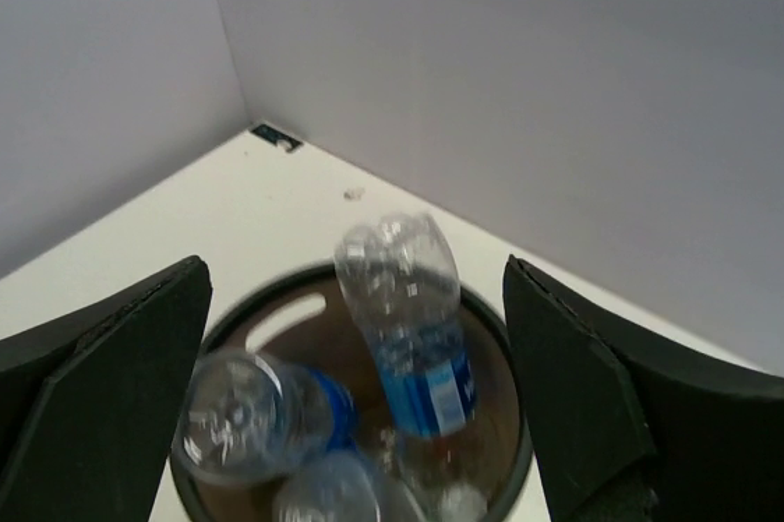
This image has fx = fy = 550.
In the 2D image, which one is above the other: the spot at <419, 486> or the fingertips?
the fingertips
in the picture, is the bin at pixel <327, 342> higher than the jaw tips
no
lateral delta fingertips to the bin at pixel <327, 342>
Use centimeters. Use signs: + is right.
-3.2
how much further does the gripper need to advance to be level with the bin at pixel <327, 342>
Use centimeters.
9.5
